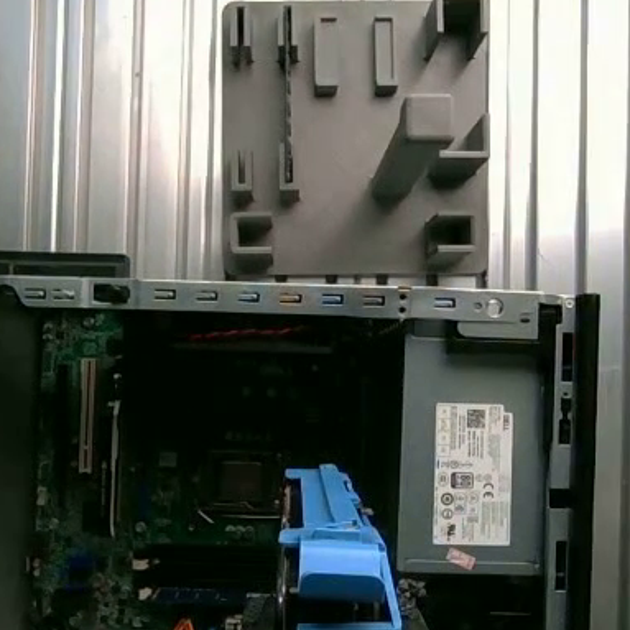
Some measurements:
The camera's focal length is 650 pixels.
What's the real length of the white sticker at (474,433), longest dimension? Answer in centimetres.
approx. 7.8 centimeters
